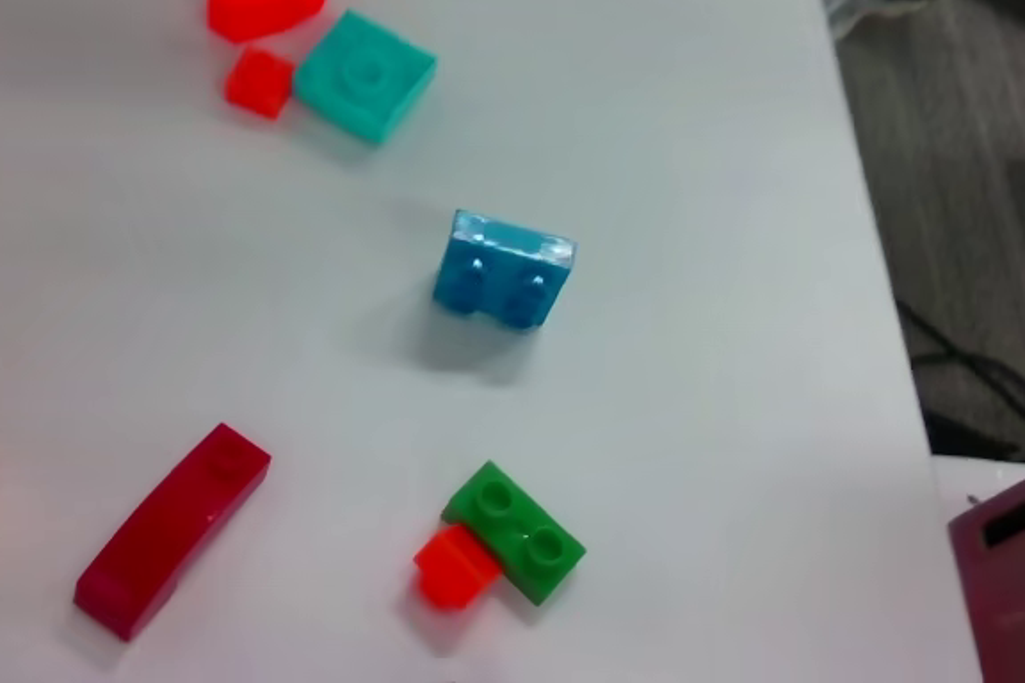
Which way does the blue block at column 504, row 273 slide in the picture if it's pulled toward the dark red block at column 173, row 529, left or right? left
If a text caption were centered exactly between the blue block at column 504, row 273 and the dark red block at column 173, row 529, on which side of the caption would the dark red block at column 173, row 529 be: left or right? left
